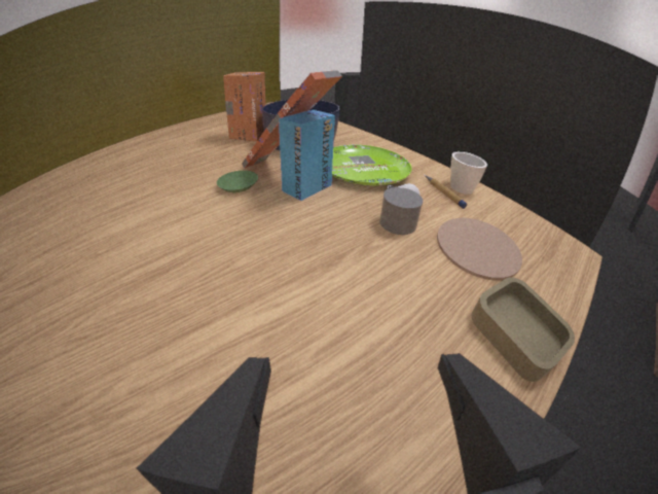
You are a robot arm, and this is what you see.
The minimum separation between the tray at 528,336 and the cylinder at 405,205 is 112 mm.
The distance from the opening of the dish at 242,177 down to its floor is 7 mm.
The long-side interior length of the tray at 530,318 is 77 mm.
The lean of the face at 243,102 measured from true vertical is 0°.
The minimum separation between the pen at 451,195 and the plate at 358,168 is 22 mm.
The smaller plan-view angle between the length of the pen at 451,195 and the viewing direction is 24°.
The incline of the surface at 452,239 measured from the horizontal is 0°.
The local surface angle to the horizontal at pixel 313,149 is 90°.
